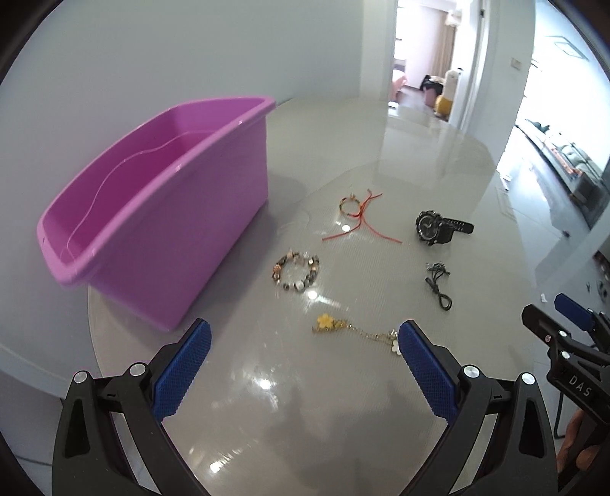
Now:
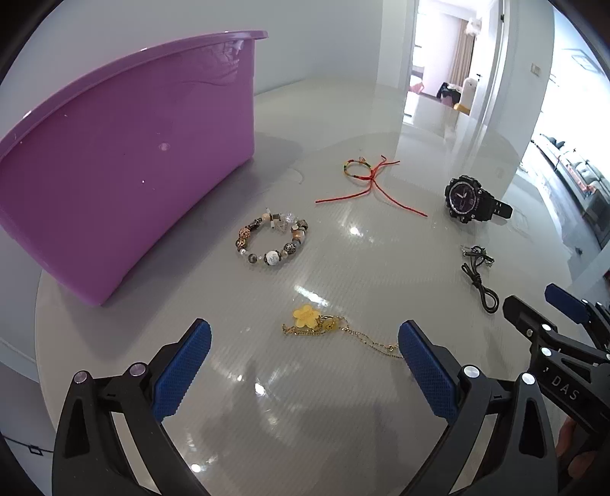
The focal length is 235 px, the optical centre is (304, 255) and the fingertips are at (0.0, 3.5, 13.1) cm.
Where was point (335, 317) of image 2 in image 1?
[342, 320]
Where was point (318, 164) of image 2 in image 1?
[320, 203]
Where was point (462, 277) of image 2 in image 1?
[426, 286]
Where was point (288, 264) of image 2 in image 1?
[309, 288]
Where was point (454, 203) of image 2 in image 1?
[422, 231]
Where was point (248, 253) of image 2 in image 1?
[282, 283]
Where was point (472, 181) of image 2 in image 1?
[435, 215]
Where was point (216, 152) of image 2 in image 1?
[245, 206]
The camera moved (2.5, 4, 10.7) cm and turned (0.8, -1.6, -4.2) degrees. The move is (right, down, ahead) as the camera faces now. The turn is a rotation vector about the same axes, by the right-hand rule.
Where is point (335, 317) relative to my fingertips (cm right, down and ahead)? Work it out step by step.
Match in image 1: (342, 320)
Lens distortion: small
Without the rotation = (342, 320) rotated by (-0.8, 1.6, 4.2) degrees = (344, 327)
Shift in y = 327 − 317 = 10 px
Pixels from centre = 327 − 255 = 72 px
Depth = (focal length × move down − pixels from centre × move ahead) / shift = (235 × 4 − 72 × 10.7) / 10 = (940 − 770.4) / 10 = 169.6 / 10 = 17.0 cm
Right of the camera = (x − centre x) × depth / focal length = (335 − 304) × 17.0 / 235 = 2.2 cm
Down from the camera = (y − centre y) × depth / focal length = (317 − 255) × 17.0 / 235 = 4.5 cm
Offset = (right, down, depth) − fingertips = (2.2, 4.5, 17.0) − (0.0, 3.5, 13.1) = (2.2, 1.0, 3.9) cm
Is that point where the fingertips would close? no
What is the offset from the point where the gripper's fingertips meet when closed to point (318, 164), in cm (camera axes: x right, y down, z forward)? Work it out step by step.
Match in image 1: (320, 203)
Lens distortion: too large to triangulate
Estimated depth ≈ 30.0 cm
Right of the camera ≈ 1.9 cm
Down from the camera ≈ -12.4 cm
Offset = (right, down, depth) − fingertips = (1.9, -12.4, 30.0) − (0.0, 3.5, 13.1) = (1.9, -15.9, 16.9) cm
Is that point where the fingertips would close? no
